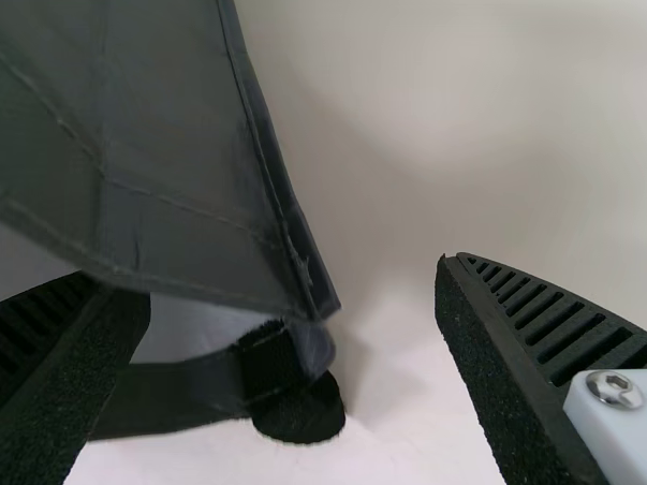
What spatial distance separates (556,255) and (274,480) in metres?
0.157

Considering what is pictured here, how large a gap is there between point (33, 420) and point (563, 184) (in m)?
0.198

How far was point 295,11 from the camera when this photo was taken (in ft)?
0.819

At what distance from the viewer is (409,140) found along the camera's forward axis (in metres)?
0.209

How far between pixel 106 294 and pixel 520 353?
3.42 inches

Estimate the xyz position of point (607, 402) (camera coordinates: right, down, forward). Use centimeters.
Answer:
(4.0, 2.3, 5.9)

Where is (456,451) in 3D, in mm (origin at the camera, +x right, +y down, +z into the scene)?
(54, 84, 169)

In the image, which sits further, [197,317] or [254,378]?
[197,317]

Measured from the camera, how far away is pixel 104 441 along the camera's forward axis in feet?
0.706

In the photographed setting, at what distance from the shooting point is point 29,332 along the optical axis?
0.080 metres

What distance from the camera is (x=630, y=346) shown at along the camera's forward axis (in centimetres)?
7.3

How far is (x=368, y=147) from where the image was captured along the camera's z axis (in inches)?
8.43

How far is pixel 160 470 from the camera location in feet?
0.666

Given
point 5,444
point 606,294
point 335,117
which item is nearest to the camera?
point 5,444

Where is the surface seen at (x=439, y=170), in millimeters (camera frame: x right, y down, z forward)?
(55, -35, 201)

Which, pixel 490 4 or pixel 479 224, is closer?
pixel 479 224

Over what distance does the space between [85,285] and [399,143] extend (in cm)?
15.8

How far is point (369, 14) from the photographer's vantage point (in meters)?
0.234

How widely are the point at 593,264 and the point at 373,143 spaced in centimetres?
11.2

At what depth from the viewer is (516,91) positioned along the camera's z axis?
0.199 metres

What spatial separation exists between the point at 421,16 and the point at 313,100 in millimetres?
73

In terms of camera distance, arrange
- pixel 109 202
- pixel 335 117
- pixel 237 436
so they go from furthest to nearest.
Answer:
pixel 335 117
pixel 237 436
pixel 109 202

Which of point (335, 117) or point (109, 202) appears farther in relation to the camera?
point (335, 117)
